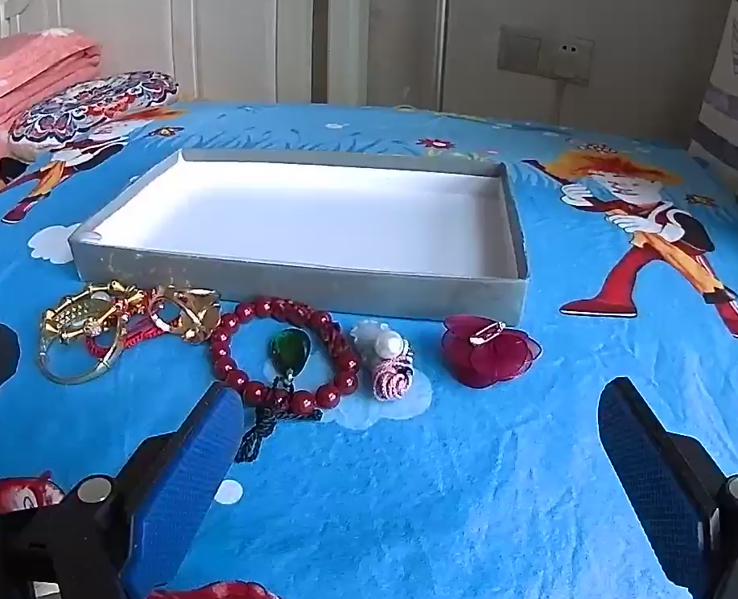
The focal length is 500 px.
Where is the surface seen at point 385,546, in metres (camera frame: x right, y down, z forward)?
(0.004, 0.094, 0.173)

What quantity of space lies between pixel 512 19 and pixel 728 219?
60.2cm

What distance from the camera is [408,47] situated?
898 millimetres

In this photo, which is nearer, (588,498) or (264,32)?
(588,498)

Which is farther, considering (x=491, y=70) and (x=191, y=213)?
(x=491, y=70)

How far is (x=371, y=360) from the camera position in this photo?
24.2 cm

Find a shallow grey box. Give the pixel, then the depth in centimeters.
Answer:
(290, 282), 27.6 centimeters

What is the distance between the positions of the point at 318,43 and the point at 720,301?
92.3 centimetres

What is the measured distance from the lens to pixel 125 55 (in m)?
1.132

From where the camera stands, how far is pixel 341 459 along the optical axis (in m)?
0.208

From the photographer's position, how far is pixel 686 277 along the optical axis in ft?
1.025

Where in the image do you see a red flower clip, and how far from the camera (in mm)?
(492, 350), 233 mm

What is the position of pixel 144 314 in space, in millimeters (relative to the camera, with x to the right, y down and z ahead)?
(-135, 11, 276)

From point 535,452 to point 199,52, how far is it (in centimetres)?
116.8

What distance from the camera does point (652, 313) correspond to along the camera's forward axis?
0.281 m

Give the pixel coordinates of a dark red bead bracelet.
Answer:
[282, 346]

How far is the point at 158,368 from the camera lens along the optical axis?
24.9 cm

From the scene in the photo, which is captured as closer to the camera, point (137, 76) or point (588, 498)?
point (588, 498)

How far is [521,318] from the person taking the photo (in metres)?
0.281

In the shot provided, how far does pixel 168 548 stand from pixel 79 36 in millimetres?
1478
